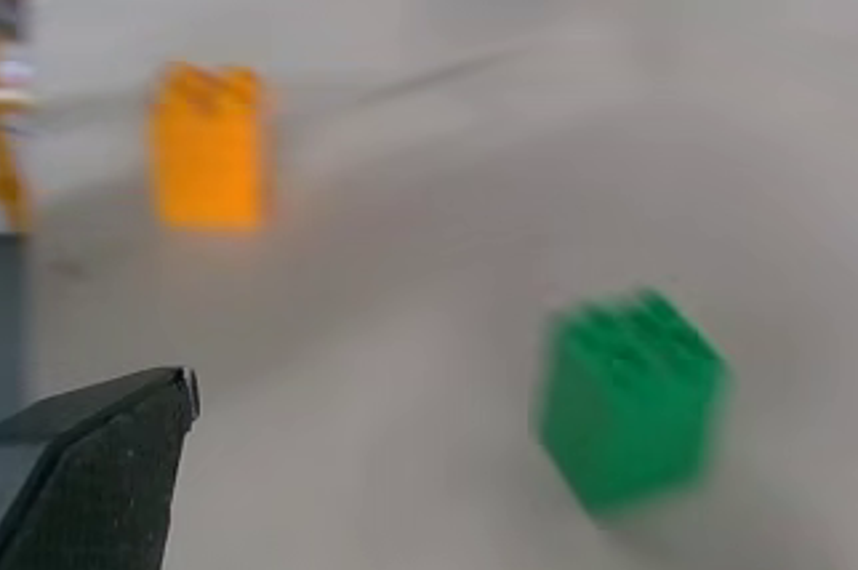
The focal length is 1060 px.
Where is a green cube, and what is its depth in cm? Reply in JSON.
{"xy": [630, 403], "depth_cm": 23.0}
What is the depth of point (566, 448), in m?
0.25
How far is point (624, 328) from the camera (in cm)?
24.5
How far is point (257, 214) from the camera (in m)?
0.33
